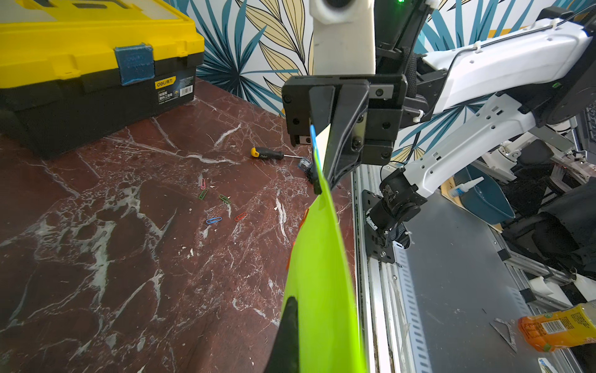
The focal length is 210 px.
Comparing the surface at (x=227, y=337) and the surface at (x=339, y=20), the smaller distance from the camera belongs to the surface at (x=339, y=20).
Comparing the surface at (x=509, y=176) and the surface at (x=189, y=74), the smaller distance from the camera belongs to the surface at (x=189, y=74).
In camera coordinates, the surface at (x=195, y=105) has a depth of 57.1 centimeters.
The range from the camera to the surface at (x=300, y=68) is 63.5 centimeters.
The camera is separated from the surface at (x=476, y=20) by 50.6 centimeters.
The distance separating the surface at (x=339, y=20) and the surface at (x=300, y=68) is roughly 55.2 centimeters.
